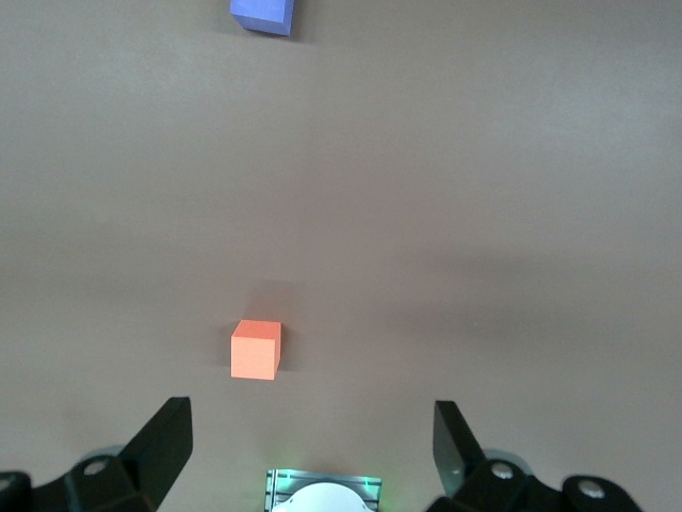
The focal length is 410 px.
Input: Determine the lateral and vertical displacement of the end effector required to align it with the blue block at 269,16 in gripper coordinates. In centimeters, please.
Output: 6.9 centimeters left and 29.0 centimeters up.
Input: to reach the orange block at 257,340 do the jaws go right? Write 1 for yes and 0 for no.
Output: 0
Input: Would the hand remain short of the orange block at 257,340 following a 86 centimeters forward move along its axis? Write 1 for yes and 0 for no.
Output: 0
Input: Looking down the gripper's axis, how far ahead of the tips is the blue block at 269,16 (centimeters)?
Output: ~32.4 centimeters.
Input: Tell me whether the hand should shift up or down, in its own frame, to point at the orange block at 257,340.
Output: Down.
